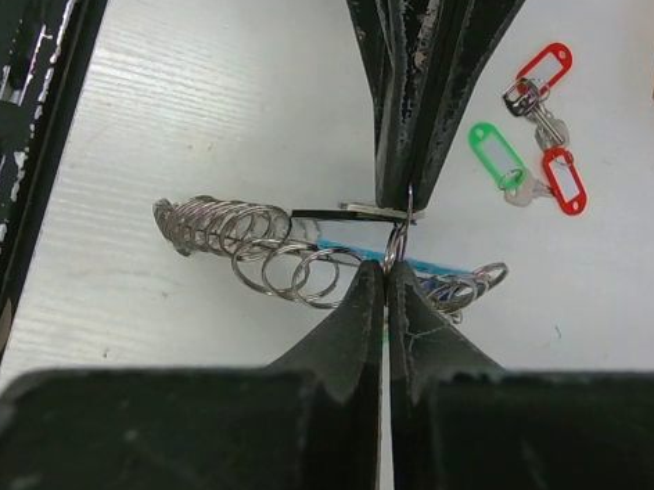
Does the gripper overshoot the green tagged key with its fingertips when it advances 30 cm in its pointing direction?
Yes.
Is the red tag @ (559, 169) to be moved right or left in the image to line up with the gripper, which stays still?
left
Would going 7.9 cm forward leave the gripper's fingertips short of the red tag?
Yes.
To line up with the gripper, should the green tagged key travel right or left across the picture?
left
